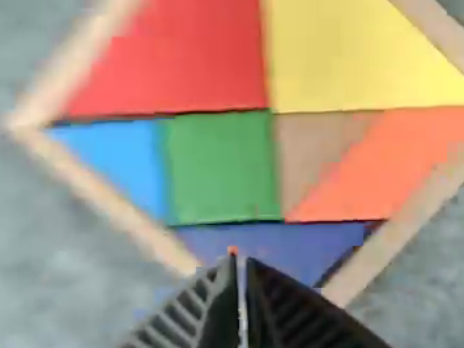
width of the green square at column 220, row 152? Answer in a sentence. The real width of the green square at column 220, row 152 is roughly 0.033 m.
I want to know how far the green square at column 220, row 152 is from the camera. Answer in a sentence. The distance from the camera to the green square at column 220, row 152 comes out to 0.182 m.
